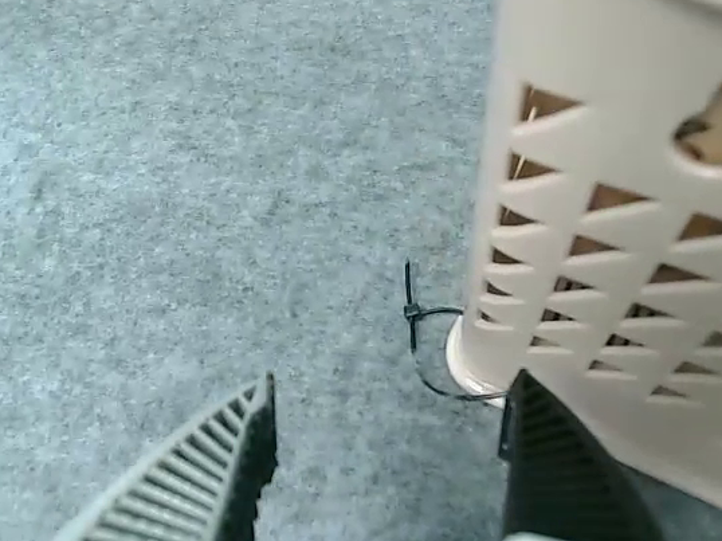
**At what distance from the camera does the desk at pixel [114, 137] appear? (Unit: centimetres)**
27.5cm

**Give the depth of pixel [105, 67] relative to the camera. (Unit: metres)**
0.298m

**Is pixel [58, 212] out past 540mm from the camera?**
no

